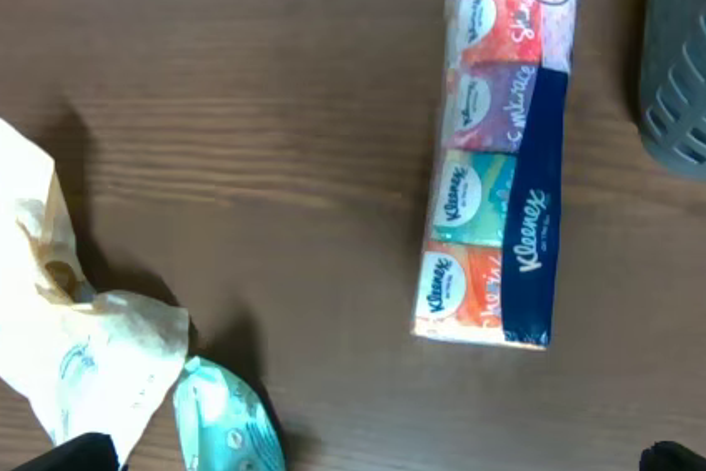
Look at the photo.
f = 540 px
Would moving the tissue pack left or right bring it to the horizontal centre of the image?
left
Which way in the image, up or down, should the robot move the small teal packet to put it at the tissue pack?
up
Which side is the small teal packet on compared to the tissue pack in the image, right or left?
left
